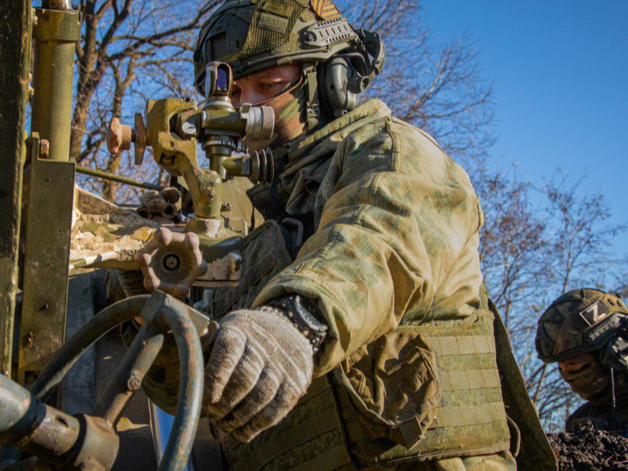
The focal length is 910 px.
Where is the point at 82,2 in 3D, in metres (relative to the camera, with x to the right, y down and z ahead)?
(-3.57, -3.60, 13.97)

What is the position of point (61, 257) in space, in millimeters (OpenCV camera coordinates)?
(-671, 57, 2395)

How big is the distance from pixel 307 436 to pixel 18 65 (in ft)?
5.21

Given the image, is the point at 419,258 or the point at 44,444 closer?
the point at 44,444

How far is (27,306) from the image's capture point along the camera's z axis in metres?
2.38

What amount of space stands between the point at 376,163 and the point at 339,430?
859 mm

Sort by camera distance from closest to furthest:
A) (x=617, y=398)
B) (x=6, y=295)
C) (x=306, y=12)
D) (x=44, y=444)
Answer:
(x=44, y=444) → (x=6, y=295) → (x=306, y=12) → (x=617, y=398)

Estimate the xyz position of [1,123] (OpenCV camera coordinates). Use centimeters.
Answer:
(-72, -26, 208)

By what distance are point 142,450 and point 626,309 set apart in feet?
18.8

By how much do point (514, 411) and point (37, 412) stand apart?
2190mm

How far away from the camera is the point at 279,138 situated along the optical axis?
12.7ft

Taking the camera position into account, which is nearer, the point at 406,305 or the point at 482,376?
the point at 406,305

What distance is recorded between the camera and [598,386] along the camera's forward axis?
7.79 metres

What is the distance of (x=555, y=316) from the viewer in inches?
314

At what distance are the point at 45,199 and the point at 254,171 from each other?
55.6 inches

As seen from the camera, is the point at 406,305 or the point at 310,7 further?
the point at 310,7

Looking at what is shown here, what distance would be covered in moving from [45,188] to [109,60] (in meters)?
12.3

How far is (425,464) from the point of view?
9.62 ft

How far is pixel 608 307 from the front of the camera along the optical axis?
793 cm

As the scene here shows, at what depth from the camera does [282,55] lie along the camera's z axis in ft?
12.7

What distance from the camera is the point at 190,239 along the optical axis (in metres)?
2.94

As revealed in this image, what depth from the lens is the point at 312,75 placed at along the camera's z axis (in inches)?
155

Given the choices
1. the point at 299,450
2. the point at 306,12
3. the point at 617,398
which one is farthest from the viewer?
the point at 617,398
